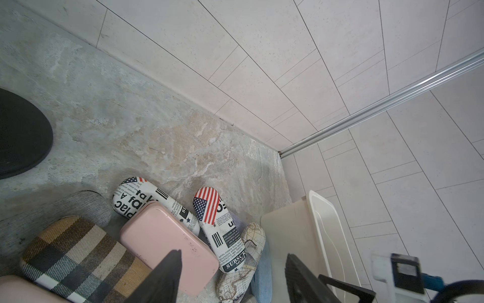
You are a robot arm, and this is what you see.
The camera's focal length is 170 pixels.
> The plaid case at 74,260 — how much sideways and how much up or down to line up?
Left 0.165 metres / down 0.077 metres.
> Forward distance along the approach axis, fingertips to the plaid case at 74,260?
0.048 metres.
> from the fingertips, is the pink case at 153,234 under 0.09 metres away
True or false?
False.
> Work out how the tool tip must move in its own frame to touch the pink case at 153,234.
Left 0.118 metres / down 0.113 metres / forward 0.110 metres.
